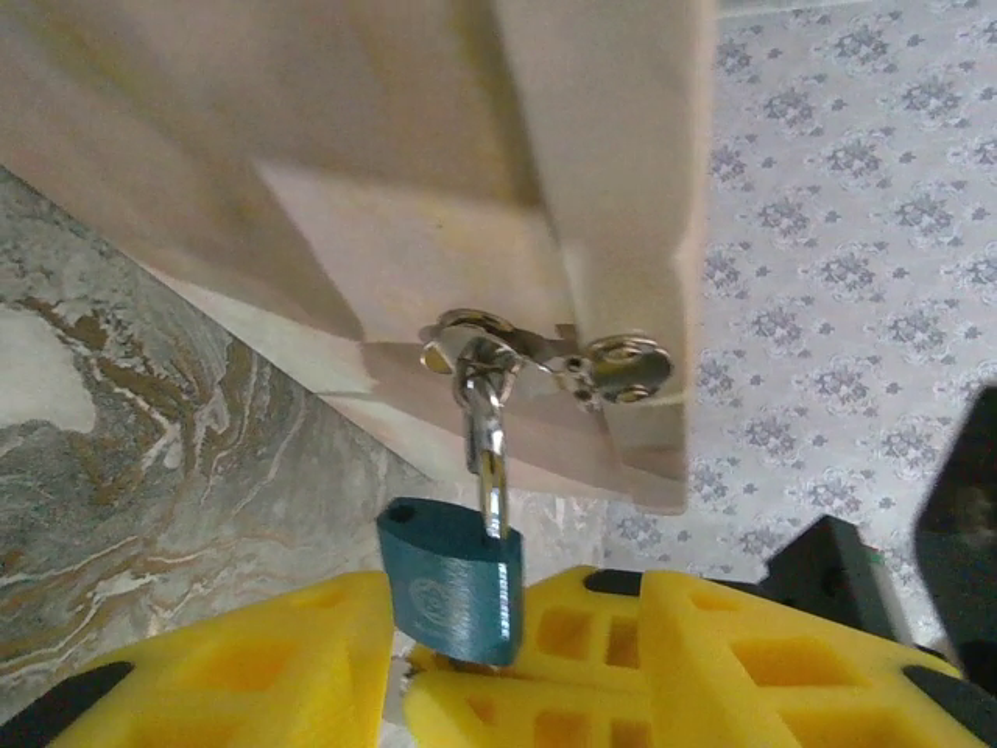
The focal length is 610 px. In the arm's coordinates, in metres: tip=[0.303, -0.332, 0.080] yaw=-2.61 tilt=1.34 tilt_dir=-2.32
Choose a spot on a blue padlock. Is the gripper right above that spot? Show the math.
Blue padlock: pixel (455, 577)
Going straight down, the gripper lands at: (173, 553)
Offset right in the image ≈ -0.011 m, after correcting for the viewing angle (in raw pixels, the point is right of the landing spot)
Offset up in the image ≈ 0.009 m, after correcting for the viewing angle (in raw pixels, the point is below the landing spot)
Image right, in the arm's axes = (cos(yaw), sin(yaw)) = (cos(-2.61), sin(-2.61)) = (-0.862, -0.507)
Image up, in the arm's axes = (-sin(yaw), cos(yaw)) = (0.507, -0.862)
Move = offset right × image right + offset up × image up = -0.011 × (-0.862, -0.507) + 0.009 × (0.507, -0.862) = (0.014, -0.002) m
Goal = tip + move = (0.303, -0.332) + (0.014, -0.002) = (0.317, -0.334) m
Distance to move = √(0.014² + (-0.002)²) = 0.014 m
Lined up (within 0.02 m)? 0.014 < 0.02, so yes
